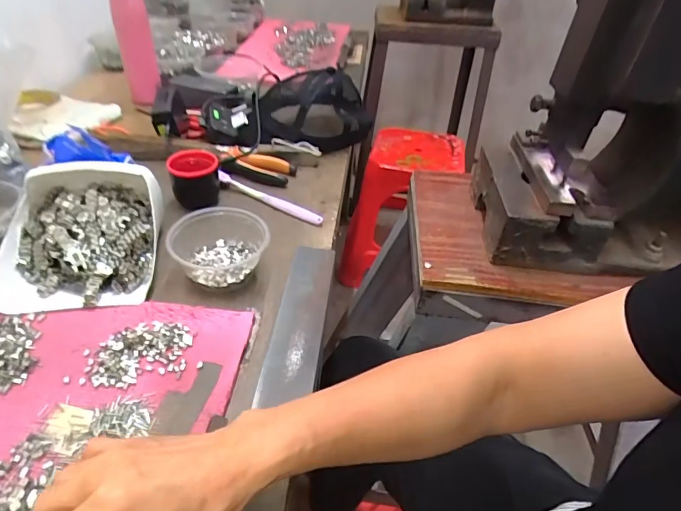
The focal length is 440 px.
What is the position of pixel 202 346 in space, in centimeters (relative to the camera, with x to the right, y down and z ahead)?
(-12.8, 8.5, 40.2)

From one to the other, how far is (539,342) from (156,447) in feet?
0.88

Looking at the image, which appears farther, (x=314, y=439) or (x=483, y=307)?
(x=483, y=307)

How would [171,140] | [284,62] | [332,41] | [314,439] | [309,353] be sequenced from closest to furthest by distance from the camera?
[314,439] → [309,353] → [171,140] → [284,62] → [332,41]

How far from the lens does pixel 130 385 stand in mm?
366

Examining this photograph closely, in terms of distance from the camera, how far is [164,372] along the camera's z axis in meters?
0.38

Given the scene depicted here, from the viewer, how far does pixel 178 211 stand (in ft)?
1.88

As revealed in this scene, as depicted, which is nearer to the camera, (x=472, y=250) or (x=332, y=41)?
(x=472, y=250)

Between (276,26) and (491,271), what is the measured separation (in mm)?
1080

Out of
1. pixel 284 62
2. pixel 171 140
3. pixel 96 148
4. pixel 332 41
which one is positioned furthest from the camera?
pixel 332 41

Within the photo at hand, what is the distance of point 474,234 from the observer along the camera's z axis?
0.66 metres

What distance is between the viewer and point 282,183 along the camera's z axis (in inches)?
25.24

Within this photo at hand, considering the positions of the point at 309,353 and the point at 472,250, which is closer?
the point at 309,353

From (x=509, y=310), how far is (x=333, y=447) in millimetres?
377

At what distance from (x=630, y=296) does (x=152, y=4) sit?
1.31 metres

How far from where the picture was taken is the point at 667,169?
54.8 cm

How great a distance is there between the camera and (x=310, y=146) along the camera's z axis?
0.68 metres

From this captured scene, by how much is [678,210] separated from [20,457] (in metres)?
0.74

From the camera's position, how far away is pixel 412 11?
175.4cm

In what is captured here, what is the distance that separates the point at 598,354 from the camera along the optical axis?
28.7 cm

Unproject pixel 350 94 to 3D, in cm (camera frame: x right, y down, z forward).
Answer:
(1.7, -29.5, 81.1)

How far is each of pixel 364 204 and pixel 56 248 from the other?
1.07m

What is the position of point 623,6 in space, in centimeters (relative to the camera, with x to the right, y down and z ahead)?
(28.7, -25.3, 46.3)
